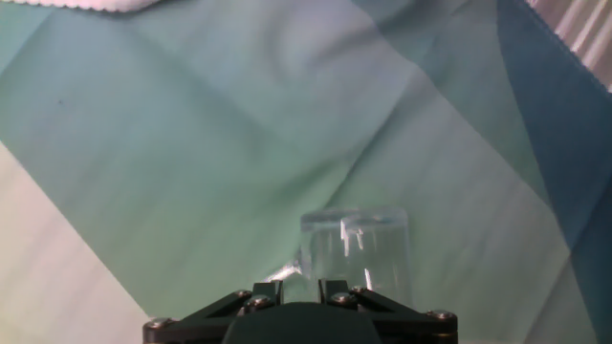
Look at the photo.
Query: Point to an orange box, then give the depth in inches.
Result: I can't tell, because I don't see any orange box.
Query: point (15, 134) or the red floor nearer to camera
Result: I can't see the red floor here.
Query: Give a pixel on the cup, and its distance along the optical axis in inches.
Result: (356, 246), 13.1 in
